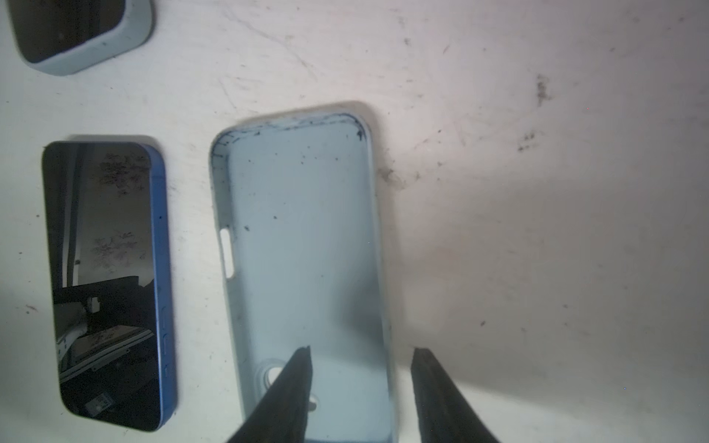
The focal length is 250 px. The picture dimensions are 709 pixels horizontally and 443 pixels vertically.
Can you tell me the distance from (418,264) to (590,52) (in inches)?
3.75

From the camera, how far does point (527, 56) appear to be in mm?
92

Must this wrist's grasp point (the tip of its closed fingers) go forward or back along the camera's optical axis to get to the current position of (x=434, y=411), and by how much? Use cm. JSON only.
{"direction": "back", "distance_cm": 2.4}

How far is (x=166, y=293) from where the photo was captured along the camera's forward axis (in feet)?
0.43

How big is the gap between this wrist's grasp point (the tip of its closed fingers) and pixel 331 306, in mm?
29

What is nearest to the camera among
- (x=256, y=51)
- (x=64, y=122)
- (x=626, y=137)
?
(x=626, y=137)

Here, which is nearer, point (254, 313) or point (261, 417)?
point (261, 417)

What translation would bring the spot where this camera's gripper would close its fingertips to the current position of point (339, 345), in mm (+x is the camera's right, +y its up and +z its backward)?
(-8, -6, -25)

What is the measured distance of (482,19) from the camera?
0.09 metres

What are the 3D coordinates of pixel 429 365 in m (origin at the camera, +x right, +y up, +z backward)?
(0.023, -0.045, -0.081)

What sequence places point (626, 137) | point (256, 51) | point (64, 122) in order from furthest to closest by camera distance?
point (64, 122)
point (256, 51)
point (626, 137)

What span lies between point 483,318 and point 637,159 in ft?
0.26

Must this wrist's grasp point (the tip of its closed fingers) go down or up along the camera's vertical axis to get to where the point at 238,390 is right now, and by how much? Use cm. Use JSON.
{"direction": "down", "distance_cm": 3.4}

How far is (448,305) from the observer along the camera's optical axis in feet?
0.35

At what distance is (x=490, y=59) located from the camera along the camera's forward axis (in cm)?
9.4

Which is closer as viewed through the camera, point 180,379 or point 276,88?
point 276,88

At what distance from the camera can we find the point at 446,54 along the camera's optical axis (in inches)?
3.81

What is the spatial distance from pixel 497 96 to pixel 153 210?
0.16 m

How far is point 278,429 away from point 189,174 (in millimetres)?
114

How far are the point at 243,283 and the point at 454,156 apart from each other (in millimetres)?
113

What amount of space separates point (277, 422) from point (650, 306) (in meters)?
0.13

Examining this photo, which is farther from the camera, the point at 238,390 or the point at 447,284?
the point at 238,390

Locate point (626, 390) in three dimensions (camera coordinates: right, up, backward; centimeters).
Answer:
(10.5, -6.3, -9.8)

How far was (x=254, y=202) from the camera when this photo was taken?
4.67 inches

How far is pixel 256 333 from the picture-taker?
127mm

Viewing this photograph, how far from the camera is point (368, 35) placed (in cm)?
10.1

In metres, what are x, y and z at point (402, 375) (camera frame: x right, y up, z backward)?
(0.020, -0.068, -0.115)
